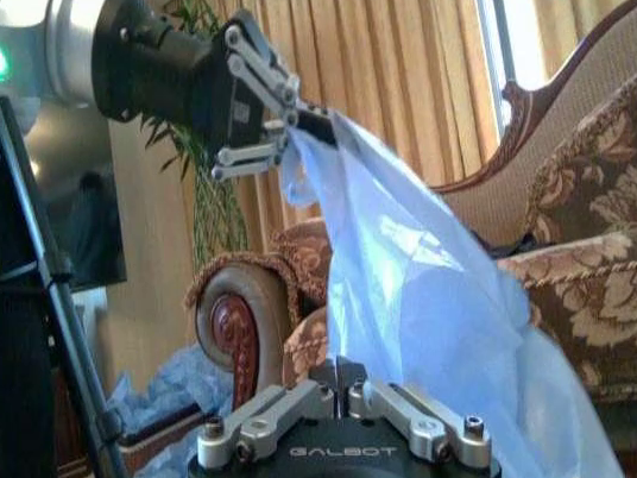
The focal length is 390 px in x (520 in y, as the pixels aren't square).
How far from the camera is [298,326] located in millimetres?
1033

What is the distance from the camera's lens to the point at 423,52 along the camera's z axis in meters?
2.419

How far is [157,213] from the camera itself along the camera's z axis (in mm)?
2740

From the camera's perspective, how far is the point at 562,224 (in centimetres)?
127.4

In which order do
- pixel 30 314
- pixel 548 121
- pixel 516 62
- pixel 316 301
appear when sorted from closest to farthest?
pixel 30 314, pixel 316 301, pixel 548 121, pixel 516 62

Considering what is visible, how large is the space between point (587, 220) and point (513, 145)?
0.545 m

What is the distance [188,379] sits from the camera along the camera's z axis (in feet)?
5.267

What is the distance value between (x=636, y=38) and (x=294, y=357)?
164.3 cm

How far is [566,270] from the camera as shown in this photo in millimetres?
756

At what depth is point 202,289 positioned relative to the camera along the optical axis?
113.5cm

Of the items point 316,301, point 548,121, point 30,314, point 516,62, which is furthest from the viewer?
point 516,62

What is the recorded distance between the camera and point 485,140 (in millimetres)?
2285

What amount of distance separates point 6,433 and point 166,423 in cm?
84.6

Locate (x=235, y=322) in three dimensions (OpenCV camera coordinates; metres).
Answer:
(-0.237, 0.181, 1.106)

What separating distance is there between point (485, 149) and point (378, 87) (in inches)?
28.94

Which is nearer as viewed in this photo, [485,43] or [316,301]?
[316,301]

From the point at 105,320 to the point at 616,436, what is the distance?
248.3 cm

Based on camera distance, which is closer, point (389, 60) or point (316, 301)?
point (316, 301)

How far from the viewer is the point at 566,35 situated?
2.131 metres

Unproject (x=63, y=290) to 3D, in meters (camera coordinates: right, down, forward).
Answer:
(-0.369, 0.056, 0.549)

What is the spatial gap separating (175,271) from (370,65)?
5.782 feet

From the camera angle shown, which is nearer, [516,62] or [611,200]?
[611,200]

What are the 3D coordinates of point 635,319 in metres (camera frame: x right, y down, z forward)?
(0.557, 0.106, 0.686)
